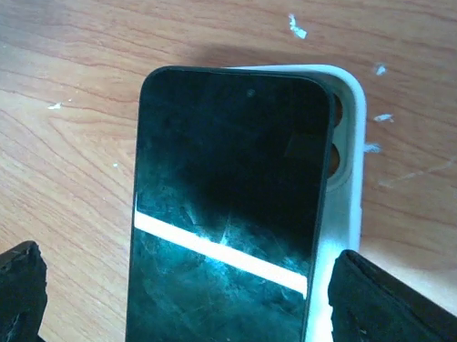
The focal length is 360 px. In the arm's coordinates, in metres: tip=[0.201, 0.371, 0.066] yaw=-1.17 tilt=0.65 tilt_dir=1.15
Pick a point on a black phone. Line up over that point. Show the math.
Black phone: at (234, 143)
Where the gripper would land: (236, 228)
Offset right in the image ≈ 0.000 m
Offset up in the image ≈ 0.030 m
Image right, in the arm's axes = (cos(yaw), sin(yaw)) = (cos(-1.17), sin(-1.17)) = (0.390, -0.921)
Image up, in the arm's axes = (-sin(yaw), cos(yaw)) = (0.921, 0.390)
Move = offset right · image right + offset up · image up = 0.000 · (0.390, -0.921) + 0.030 · (0.921, 0.390) = (0.028, 0.012) m
New position = tip + move = (0.201, 0.371) + (0.028, 0.012) = (0.229, 0.383) m
Distance to move = √(0.028² + 0.012²) = 0.030 m
Already lined up (within 0.02 m)? 0.030 ≥ 0.02, so no
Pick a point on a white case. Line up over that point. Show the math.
White case: at (341, 213)
Where the gripper would land: (236, 228)
Offset right in the image ≈ 0.033 m
Offset up in the image ≈ 0.004 m
Image right, in the arm's axes = (cos(yaw), sin(yaw)) = (cos(-1.17), sin(-1.17)) = (0.390, -0.921)
Image up, in the arm's axes = (-sin(yaw), cos(yaw)) = (0.921, 0.390)
Move = offset right · image right + offset up · image up = 0.033 · (0.390, -0.921) + 0.004 · (0.921, 0.390) = (0.017, -0.029) m
New position = tip + move = (0.201, 0.371) + (0.017, -0.029) = (0.218, 0.342) m
Distance to move = √(0.017² + (-0.029)²) = 0.034 m
Already lined up (within 0.02 m)? 0.034 ≥ 0.02, so no
